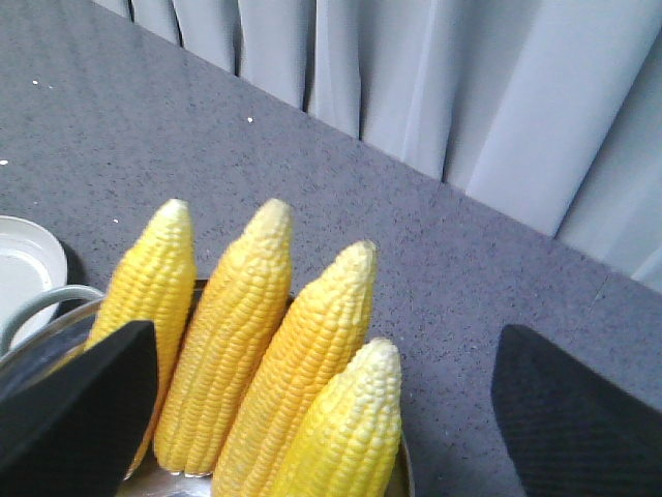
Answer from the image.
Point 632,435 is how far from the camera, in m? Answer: 0.074 meters
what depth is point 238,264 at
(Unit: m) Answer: 0.257 meters
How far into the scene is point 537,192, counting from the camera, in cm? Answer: 49.4 centimeters
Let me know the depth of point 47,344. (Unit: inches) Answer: 11.5 inches
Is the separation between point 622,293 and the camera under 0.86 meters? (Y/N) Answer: Y
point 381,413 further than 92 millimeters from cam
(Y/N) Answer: Y
